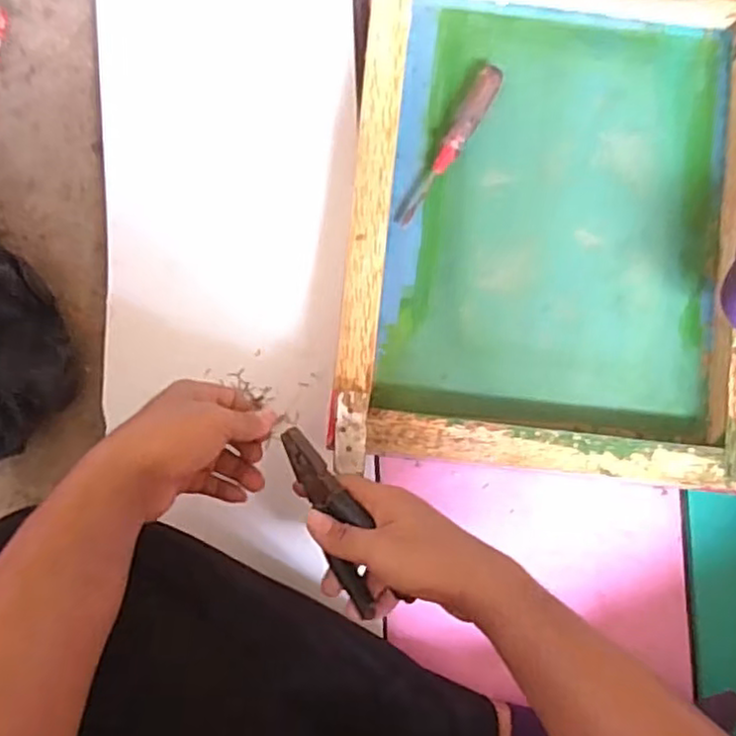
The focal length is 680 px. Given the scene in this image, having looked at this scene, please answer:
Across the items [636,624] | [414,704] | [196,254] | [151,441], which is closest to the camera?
[151,441]

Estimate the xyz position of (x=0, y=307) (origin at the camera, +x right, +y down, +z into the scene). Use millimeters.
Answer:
(-290, -43, 568)

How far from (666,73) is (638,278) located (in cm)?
19.4

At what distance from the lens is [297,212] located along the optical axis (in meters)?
0.66

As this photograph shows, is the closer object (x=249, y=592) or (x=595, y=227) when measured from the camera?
(x=249, y=592)

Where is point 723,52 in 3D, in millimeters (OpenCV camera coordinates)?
(329, -283, 678)

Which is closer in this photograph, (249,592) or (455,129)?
(249,592)

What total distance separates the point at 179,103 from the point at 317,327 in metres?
0.24

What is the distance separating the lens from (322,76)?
0.69 metres

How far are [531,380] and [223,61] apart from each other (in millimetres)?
409

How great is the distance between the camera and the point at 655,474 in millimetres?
565

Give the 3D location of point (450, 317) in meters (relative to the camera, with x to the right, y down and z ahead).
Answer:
(0.075, -0.041, 0.626)

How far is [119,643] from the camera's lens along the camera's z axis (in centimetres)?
46.0

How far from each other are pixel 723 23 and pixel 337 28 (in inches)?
13.69

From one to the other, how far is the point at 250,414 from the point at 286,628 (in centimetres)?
17.4

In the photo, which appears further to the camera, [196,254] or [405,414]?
[196,254]

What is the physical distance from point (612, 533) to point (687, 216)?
0.30m

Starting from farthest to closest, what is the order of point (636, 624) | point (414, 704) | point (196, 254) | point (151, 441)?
1. point (196, 254)
2. point (636, 624)
3. point (414, 704)
4. point (151, 441)

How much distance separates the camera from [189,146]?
2.203ft

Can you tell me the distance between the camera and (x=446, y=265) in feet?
2.09

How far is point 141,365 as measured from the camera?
0.62m

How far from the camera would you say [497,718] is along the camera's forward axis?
1.664ft

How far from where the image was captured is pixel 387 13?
650 millimetres
